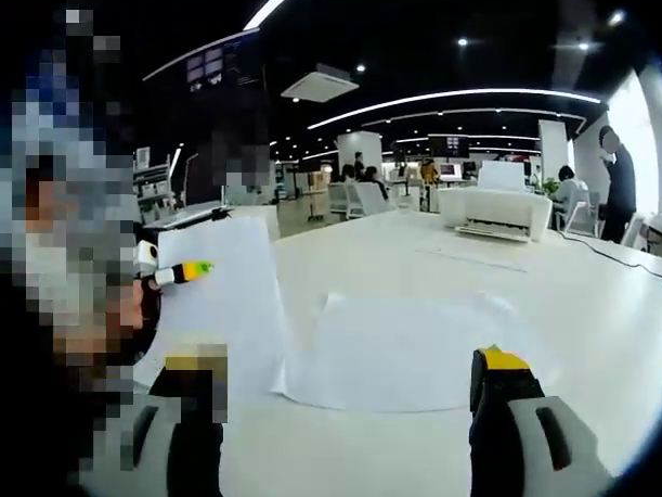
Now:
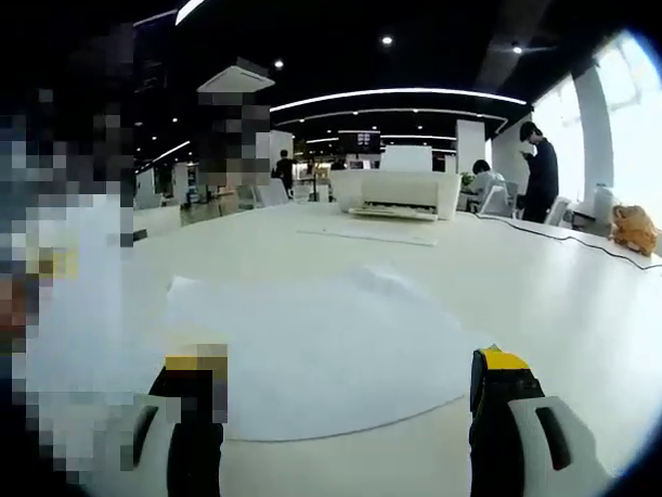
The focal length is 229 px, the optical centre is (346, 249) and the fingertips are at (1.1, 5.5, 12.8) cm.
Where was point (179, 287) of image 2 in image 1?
[332, 302]
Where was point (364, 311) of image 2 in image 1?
[482, 330]
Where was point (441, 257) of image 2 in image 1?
[534, 284]
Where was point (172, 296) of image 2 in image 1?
[327, 311]
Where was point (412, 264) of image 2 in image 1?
[513, 290]
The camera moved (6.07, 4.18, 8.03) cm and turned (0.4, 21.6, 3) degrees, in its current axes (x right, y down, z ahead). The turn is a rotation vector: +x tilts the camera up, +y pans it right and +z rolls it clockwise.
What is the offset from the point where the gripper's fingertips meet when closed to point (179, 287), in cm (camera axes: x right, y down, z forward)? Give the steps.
Same point in image 1: (332, 302)
Lens distortion: too large to triangulate
Estimated depth ≈ 23.3 cm
Right of the camera ≈ -21.4 cm
Down from the camera ≈ 4.8 cm
From the fingertips = (right, down, depth) - fingertips = (-21.4, 4.8, 23.3) - (1.1, 5.5, 12.8) = (-22.5, -0.7, 10.5) cm
If I closed now, would that point be between the fingertips? no
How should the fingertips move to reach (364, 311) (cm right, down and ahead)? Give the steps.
Same point in image 1: (482, 330)
Lens distortion: too large to triangulate
Estimated depth ≈ 20.4 cm
Right of the camera ≈ 1.7 cm
Down from the camera ≈ 5.7 cm
From the fingertips = (right, down, depth) - fingertips = (1.7, 5.7, 20.4) - (1.1, 5.5, 12.8) = (0.6, 0.2, 7.6) cm
If I closed now, would that point be between the fingertips? no
